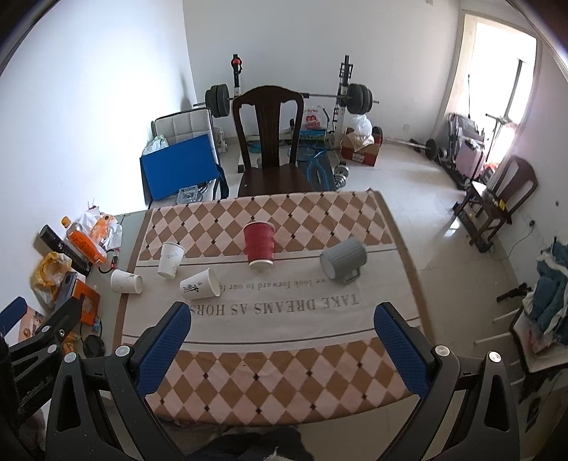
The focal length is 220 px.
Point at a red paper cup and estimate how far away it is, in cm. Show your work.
Pixel: (259, 245)
Edges: (258, 221), (258, 267)
Apparent span = 267 - 221 = 46 px
Real span ≈ 12.2 cm
Distance from the camera = focal length × real span / apparent span = 220 × 12.2 / 46 = 58.3 cm
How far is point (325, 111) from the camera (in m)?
2.10
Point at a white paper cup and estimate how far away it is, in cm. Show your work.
Pixel: (200, 283)
Edges: (194, 275), (205, 298)
Apparent span = √((205 - 194)² + (298 - 275)²) = 25 px
Real span ≈ 6.3 cm
Distance from the camera = focal length × real span / apparent span = 220 × 6.3 / 25 = 55.4 cm
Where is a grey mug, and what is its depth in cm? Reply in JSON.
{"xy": [344, 263], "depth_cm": 53.2}
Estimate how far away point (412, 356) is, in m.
0.07
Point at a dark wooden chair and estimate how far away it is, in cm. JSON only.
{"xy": [268, 142], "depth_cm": 128.7}
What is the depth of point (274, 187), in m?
1.31
